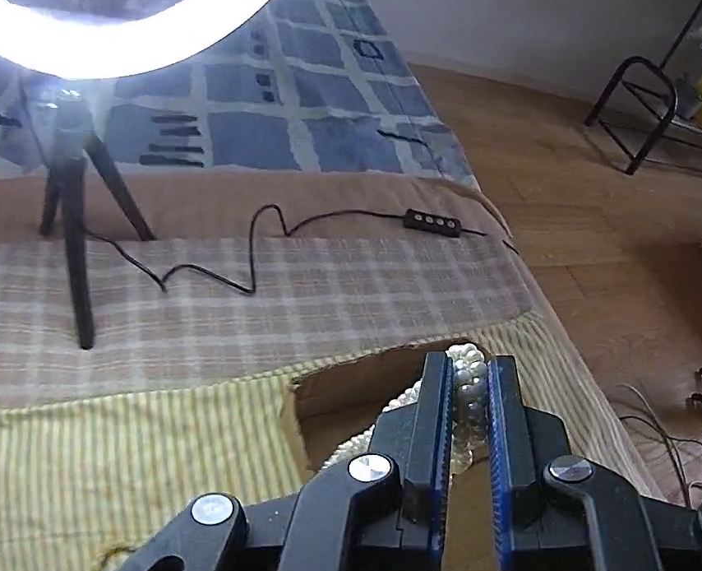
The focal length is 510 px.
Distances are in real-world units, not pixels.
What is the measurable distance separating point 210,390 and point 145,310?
0.321 feet

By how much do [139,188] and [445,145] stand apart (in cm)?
47.2

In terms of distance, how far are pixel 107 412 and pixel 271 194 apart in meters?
0.305

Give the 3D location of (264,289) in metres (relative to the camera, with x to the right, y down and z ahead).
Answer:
(-0.082, 0.004, 0.475)

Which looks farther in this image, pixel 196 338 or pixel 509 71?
pixel 509 71

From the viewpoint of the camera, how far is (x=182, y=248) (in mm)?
479

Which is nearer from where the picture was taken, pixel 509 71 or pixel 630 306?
pixel 630 306

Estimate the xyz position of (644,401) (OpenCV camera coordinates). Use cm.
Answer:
(61.3, 26.3, 93.3)

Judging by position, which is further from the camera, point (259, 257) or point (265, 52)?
point (265, 52)

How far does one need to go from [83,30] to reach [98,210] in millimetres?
254

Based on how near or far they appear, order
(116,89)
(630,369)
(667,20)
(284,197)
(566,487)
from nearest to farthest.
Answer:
(566,487), (284,197), (116,89), (630,369), (667,20)

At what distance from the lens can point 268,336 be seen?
44.4 centimetres

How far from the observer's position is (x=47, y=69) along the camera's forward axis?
0.266 metres

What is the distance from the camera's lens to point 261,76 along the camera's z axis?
762 mm

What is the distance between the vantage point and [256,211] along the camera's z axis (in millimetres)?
538

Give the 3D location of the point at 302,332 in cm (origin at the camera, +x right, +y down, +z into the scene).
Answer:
(-4.5, 4.2, 45.6)

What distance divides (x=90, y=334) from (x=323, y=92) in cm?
55.1

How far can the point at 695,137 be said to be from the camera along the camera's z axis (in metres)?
2.044

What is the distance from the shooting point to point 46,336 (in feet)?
1.245

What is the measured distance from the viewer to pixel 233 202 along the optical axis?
21.08 inches

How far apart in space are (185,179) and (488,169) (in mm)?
1026

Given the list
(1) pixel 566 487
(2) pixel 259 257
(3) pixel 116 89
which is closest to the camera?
(1) pixel 566 487

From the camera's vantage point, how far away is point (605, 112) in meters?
1.929
